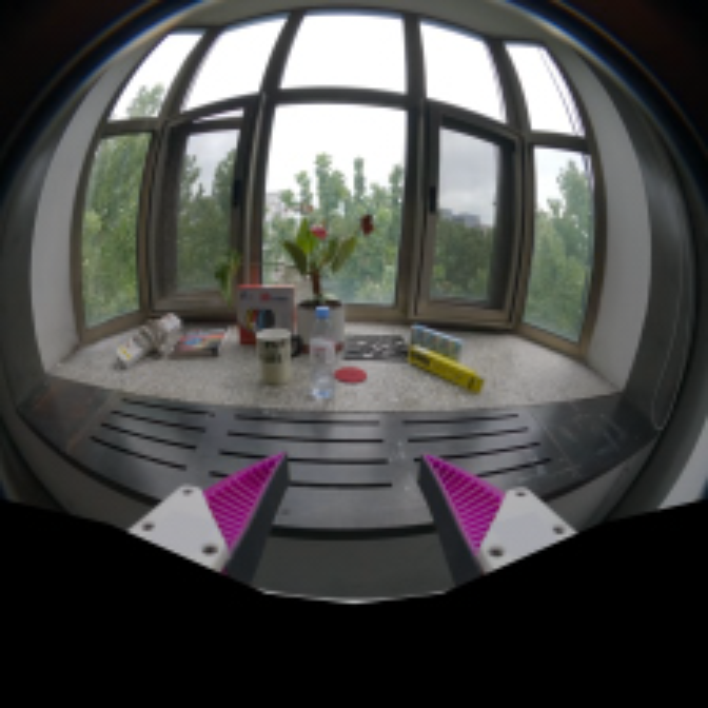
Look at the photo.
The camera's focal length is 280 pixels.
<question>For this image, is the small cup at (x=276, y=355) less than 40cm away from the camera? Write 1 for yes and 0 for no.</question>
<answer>0</answer>
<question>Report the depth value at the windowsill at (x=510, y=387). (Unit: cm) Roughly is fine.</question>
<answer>76</answer>
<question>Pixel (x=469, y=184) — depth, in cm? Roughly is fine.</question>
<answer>106</answer>
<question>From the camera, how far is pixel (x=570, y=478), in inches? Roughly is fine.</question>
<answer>15</answer>
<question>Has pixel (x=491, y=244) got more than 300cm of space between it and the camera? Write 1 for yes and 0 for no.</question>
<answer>0</answer>
